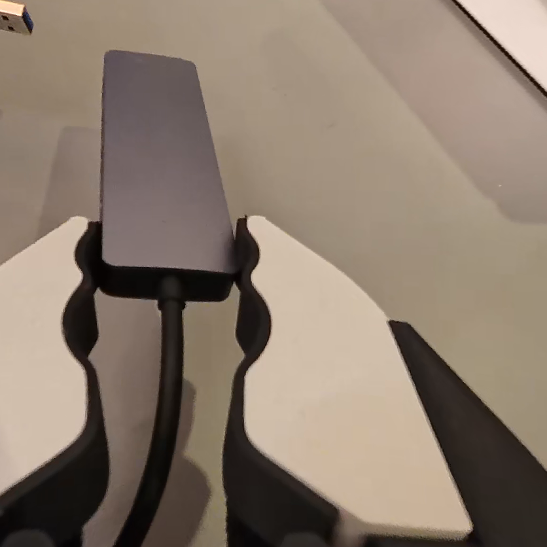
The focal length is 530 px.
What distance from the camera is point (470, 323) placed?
0.755ft

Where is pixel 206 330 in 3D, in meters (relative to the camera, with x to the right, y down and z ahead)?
(-0.028, 0.021, 0.199)

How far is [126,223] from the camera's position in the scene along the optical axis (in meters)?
0.12

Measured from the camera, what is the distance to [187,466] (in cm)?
18.1

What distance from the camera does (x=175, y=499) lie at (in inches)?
6.94

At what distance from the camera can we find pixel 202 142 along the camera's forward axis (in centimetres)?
15.0

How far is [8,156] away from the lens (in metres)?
0.20

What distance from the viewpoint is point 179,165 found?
0.14 metres

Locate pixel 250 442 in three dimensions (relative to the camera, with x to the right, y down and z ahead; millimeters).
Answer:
(-4, 23, 73)

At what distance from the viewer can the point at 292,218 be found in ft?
0.74

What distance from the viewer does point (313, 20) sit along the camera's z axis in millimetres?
267
